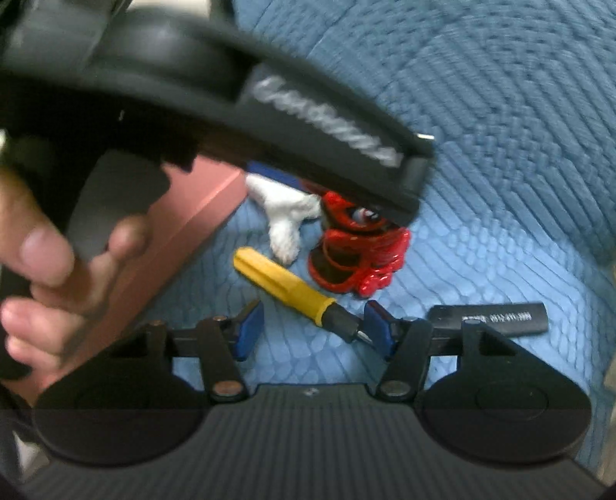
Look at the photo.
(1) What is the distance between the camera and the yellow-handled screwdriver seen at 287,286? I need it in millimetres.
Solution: about 184 millimetres
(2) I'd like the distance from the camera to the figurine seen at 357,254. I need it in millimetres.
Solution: about 173 millimetres
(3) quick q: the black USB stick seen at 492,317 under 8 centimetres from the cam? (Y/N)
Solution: N
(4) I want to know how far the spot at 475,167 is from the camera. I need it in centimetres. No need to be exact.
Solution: about 20 centimetres
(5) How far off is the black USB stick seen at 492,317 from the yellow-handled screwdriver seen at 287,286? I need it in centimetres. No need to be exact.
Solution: about 14 centimetres
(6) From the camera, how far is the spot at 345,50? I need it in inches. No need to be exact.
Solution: about 8 inches
